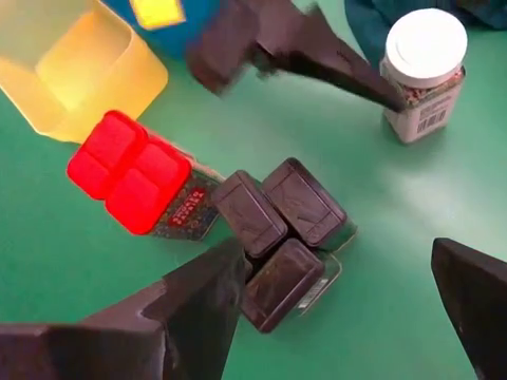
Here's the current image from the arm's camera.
**How far is it, along the gripper's heading, from the fingertips to the jar located at (424, 74)? Use a full sentence.**
The along-axis distance from the fingertips to the jar located at (424, 74) works out to 109 mm.

**teleop check: sideways distance from claw to the jar located at (424, 74)? Use a full sentence.**
The lateral move that lines the hand up with the jar located at (424, 74) is 56 mm to the right.

**In the wrist cam view, is the jar located at (424, 74) up or down from where the gripper points, and by how much? Use a full sentence.**
In the gripper frame, the vertical correction needed to align with the jar located at (424, 74) is 50 mm up.

